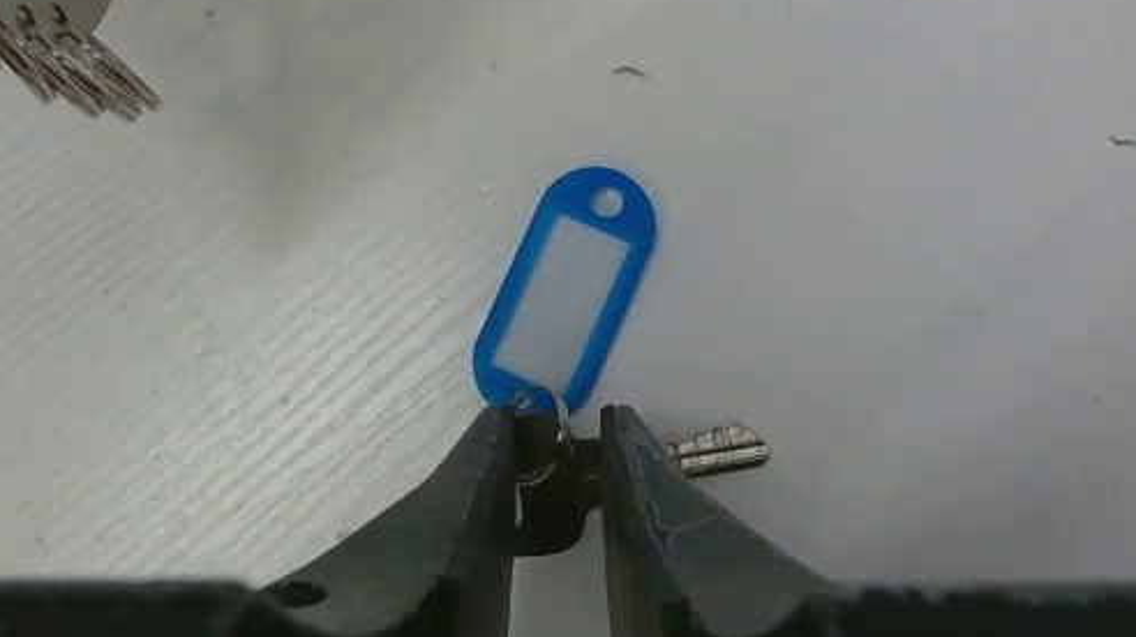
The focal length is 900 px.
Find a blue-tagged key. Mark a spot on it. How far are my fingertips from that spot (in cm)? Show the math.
Where the fingertips would meet: at (559, 421), depth ≈ 14.9 cm
Blue-tagged key: at (566, 291), depth ≈ 16.1 cm
Ahead = object depth − fingertip depth = 16.1 − 14.9 = 1.2 cm
Right of the fingertips ≈ 0.1 cm
Down from the fingertips ≈ -2.2 cm
Distance = √(ahead² + right² + down²) = √(1.2² + 0.1² + (-2.2)²) = 2.5 cm
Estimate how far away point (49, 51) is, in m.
0.132
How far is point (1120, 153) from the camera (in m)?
0.161
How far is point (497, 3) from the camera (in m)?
0.172
